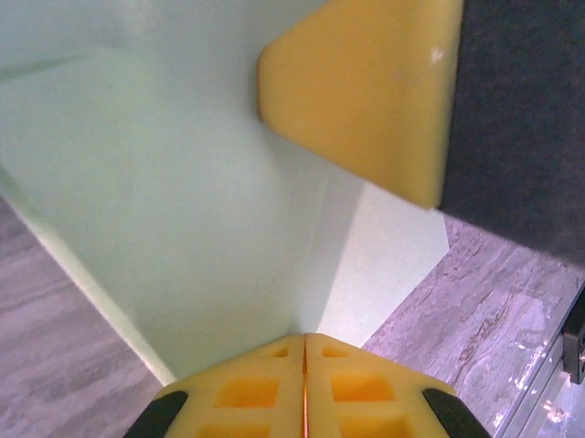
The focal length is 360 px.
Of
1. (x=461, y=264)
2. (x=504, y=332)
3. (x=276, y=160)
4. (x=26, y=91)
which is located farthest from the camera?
(x=504, y=332)

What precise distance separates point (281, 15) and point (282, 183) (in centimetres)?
3.5

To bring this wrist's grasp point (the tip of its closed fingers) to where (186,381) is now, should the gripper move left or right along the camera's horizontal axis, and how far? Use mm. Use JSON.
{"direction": "left", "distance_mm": 22}

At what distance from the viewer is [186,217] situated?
6.9 centimetres

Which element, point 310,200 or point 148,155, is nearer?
point 148,155

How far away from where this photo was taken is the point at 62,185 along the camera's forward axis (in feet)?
0.181

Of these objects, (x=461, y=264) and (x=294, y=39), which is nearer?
(x=294, y=39)

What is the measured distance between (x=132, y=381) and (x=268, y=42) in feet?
0.237

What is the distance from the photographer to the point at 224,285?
3.00 inches

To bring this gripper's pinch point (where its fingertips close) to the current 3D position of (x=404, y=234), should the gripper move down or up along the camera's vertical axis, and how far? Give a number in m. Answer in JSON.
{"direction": "up", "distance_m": 0.030}

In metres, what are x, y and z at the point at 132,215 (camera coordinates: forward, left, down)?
(0.062, 0.029, -0.001)

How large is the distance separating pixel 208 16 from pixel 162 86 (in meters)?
0.016

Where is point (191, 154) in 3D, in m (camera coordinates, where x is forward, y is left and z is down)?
(0.067, 0.020, -0.012)

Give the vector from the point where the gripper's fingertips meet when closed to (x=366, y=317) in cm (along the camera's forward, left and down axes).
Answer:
(1.6, -2.0, -0.5)

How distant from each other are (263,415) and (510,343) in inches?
7.34

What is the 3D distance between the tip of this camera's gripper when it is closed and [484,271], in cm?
10.3

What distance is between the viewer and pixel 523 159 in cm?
4.4

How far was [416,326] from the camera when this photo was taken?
0.422 ft

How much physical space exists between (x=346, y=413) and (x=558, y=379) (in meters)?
0.303

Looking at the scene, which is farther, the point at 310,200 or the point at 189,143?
the point at 310,200

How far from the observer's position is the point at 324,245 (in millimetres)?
92

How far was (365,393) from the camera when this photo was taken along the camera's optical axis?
0.235 feet

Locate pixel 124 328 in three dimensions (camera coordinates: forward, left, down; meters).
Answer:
(0.065, 0.032, 0.020)

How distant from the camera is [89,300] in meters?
0.061

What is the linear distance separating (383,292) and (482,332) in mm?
87

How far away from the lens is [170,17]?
6.0cm

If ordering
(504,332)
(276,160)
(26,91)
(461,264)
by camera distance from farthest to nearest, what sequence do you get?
(504,332), (461,264), (276,160), (26,91)
